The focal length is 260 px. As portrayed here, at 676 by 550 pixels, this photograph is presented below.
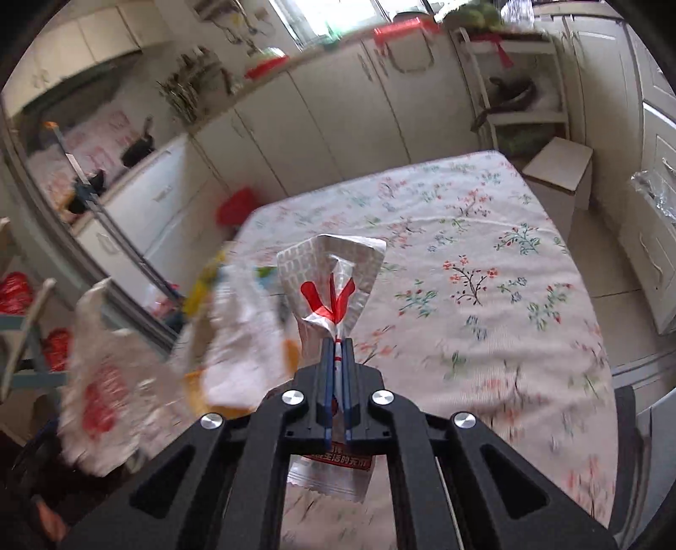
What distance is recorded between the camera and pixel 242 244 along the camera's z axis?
453mm

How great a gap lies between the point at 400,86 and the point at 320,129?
441 mm

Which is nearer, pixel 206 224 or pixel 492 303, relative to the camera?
pixel 492 303

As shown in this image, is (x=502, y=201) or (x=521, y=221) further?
(x=502, y=201)

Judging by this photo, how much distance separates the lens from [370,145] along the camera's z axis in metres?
1.13

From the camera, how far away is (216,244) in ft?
4.64

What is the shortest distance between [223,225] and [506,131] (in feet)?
5.07

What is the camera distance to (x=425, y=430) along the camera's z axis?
0.205ft

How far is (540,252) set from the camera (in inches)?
7.54

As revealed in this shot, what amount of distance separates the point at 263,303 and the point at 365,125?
111.8cm

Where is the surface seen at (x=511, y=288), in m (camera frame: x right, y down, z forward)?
(0.148, 0.004, 0.187)

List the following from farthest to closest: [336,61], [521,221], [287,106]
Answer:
[287,106], [336,61], [521,221]

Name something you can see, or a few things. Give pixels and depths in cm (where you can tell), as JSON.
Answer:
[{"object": "tablecloth", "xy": [465, 254], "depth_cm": 23.4}, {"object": "cardboard box", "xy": [558, 169]}]

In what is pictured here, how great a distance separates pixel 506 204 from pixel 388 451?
0.30 m

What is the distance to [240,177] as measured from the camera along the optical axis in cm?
141.0

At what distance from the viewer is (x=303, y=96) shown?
98.0 cm

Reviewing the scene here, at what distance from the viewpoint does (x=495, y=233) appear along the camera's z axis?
0.23 metres

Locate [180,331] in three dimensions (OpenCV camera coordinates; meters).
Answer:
(-0.556, 0.166, 0.786)
